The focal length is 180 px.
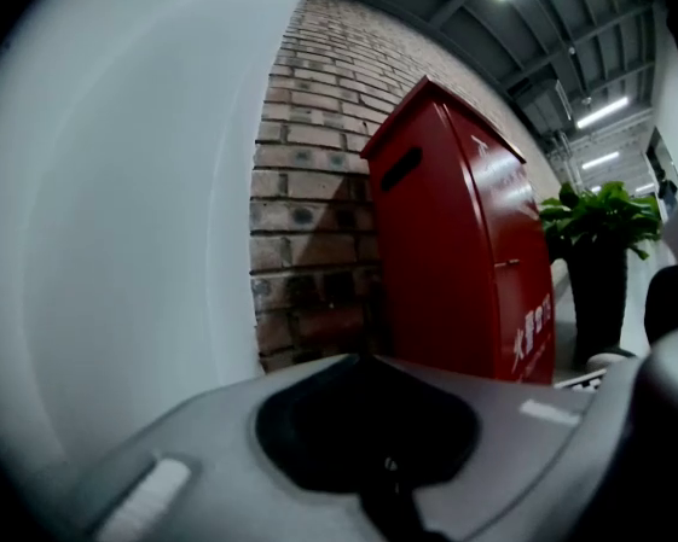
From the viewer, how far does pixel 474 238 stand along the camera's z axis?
0.495 ft

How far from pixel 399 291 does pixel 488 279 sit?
0.144m

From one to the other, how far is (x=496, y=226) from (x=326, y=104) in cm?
43.9

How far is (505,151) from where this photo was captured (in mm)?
222

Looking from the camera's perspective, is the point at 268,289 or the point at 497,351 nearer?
the point at 497,351

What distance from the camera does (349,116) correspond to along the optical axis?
353mm

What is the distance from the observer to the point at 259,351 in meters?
0.251

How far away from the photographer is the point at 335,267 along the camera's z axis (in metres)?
0.304

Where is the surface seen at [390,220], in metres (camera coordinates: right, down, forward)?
(0.083, -0.082, 0.279)

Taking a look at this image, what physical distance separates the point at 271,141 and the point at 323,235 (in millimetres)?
208

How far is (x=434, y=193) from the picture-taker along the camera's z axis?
189 millimetres

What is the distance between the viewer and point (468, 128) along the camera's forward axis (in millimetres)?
172

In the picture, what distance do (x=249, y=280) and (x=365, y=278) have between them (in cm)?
19.0

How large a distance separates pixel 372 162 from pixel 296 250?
214 mm

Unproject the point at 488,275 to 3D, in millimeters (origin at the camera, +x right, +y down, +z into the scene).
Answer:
(142, 6, 142)

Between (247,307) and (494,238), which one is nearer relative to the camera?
(494,238)

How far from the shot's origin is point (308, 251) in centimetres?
29.3

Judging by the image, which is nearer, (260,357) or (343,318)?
(260,357)

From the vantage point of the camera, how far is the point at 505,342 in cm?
14.3

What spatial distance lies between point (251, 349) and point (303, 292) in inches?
4.57

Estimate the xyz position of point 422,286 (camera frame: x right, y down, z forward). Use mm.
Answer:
(110, 21, 227)
